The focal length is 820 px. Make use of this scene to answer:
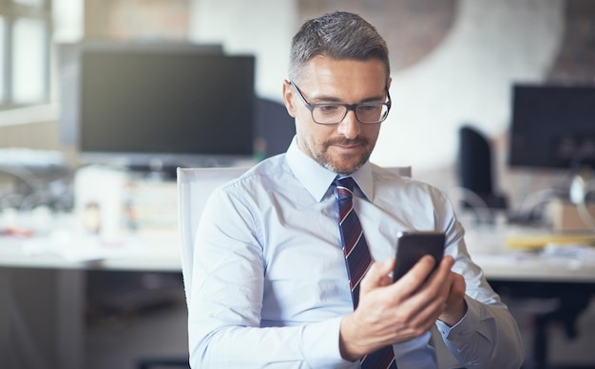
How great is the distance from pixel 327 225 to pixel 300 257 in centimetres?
9

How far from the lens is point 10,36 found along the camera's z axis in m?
5.04

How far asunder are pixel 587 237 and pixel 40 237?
1771mm

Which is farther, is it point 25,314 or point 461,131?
point 461,131

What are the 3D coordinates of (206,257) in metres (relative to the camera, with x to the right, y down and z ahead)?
(-0.16, 0.13, 1.41)

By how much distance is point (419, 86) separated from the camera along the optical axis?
5801 millimetres

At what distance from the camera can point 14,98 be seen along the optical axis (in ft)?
16.8

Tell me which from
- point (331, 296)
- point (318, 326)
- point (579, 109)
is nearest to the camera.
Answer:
point (318, 326)

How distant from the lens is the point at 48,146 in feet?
17.2

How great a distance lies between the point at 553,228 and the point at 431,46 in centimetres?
301

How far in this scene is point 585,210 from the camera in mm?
2869

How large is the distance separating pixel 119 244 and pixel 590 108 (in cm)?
179

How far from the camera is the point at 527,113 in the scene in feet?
10.2

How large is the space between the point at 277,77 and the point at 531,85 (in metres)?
2.92

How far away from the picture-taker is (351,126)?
1.40 metres

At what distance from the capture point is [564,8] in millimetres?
5711

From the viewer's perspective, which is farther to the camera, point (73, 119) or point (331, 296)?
point (73, 119)

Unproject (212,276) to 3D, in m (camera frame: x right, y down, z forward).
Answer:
(-0.14, 0.15, 1.37)

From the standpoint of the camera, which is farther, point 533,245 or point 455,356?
point 533,245

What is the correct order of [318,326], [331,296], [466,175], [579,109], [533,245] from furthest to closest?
[466,175] → [579,109] → [533,245] → [331,296] → [318,326]

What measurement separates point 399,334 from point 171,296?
4.15m

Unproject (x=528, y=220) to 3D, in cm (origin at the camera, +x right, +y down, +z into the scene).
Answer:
(93, 15, 330)

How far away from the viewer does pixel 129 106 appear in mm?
2891
